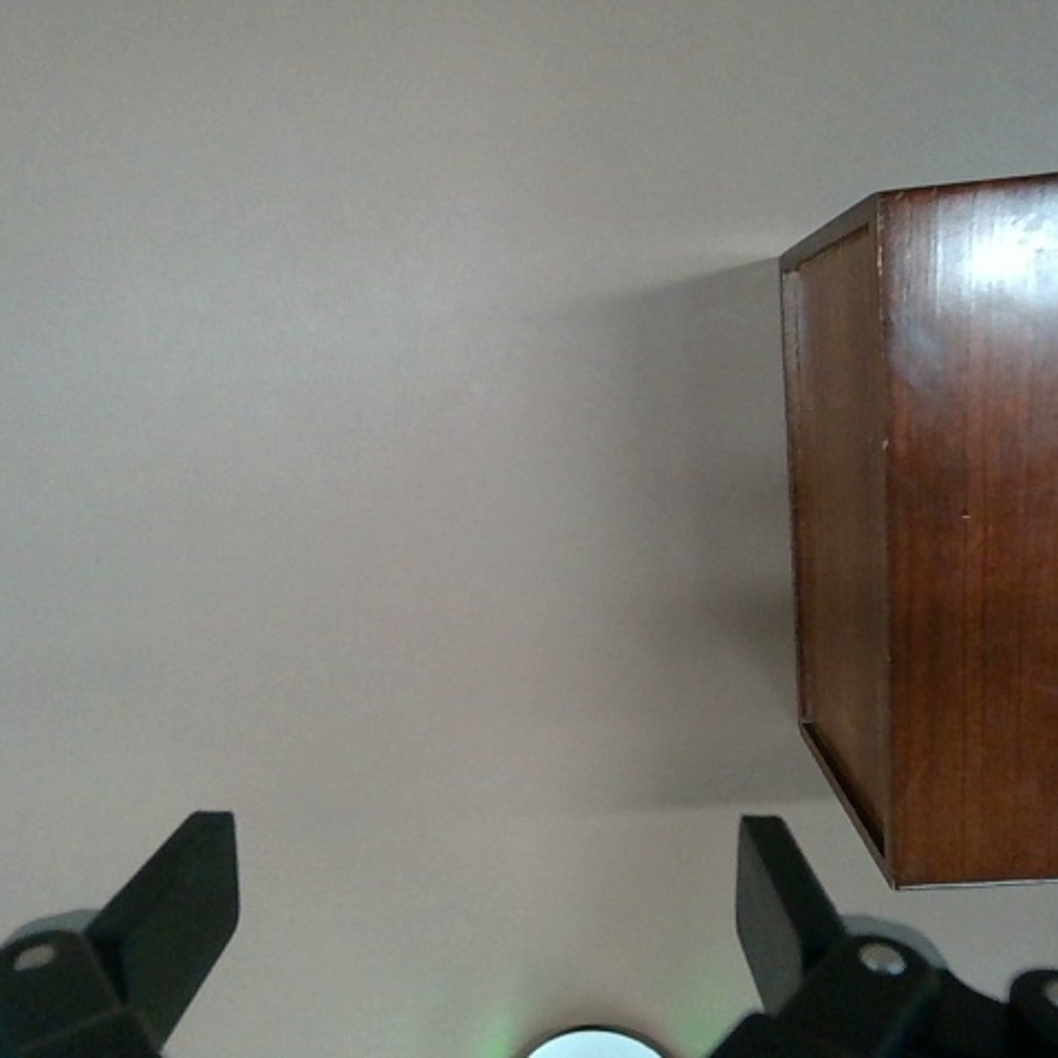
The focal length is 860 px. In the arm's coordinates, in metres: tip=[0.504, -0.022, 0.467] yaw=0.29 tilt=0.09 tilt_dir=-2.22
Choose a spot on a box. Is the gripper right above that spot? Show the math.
Box: at (1030, 532)
Where the gripper would land: (573, 532)
Error right in the image ≈ 0.223 m
Error up in the image ≈ 0.026 m
Image right, in the arm's axes = (cos(yaw), sin(yaw)) = (cos(0.29), sin(0.29)) = (0.958, 0.286)
Image up, in the arm's axes = (-sin(yaw), cos(yaw)) = (-0.286, 0.958)
Move = error right × image right + error up × image up = 0.223 × (0.958, 0.286) + 0.026 × (-0.286, 0.958) = (0.206, 0.089) m
Goal = tip + move = (0.504, -0.022) + (0.206, 0.089) = (0.710, 0.067) m
Length of the move = √(0.206² + 0.089²) = 0.224 m
Lined up (within 0.02 m)? 0.224 ≥ 0.02, so no
